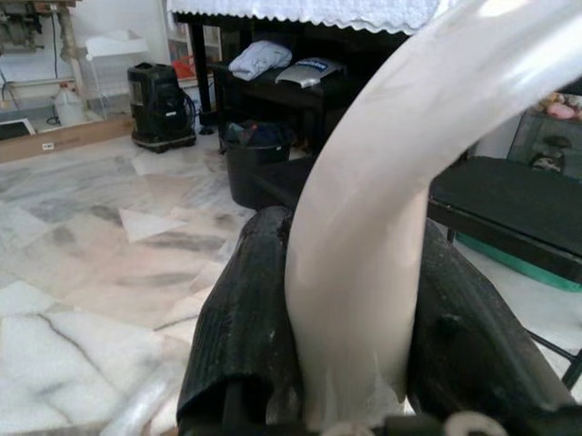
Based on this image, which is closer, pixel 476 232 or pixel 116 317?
pixel 476 232

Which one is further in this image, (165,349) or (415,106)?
(165,349)

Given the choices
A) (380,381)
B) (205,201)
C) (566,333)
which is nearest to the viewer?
(380,381)

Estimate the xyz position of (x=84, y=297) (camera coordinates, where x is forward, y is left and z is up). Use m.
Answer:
(0.940, 0.531, -0.218)

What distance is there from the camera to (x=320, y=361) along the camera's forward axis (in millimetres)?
60

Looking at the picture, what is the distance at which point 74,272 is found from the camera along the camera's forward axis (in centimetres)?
101.7

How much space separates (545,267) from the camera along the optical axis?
562 millimetres

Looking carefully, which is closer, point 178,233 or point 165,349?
point 165,349

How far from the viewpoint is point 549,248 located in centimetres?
55.7

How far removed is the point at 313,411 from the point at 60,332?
0.991 m

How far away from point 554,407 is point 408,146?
5.1cm

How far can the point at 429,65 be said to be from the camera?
2.59 inches

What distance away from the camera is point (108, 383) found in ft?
2.499

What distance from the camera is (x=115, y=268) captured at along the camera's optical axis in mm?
1033

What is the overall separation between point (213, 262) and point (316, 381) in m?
1.031

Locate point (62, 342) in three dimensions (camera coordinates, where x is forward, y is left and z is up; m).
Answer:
(0.837, 0.522, -0.298)

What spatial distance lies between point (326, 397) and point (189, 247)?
43.32 inches

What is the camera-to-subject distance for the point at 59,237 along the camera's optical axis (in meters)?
1.146

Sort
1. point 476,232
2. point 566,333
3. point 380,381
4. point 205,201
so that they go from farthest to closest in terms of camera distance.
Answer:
point 205,201
point 566,333
point 476,232
point 380,381

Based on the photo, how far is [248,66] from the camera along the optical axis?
130.5 cm

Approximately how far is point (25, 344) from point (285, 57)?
117.0 centimetres

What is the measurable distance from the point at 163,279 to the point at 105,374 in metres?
0.277

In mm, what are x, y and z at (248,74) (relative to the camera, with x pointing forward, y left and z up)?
(1305, 151, 490)
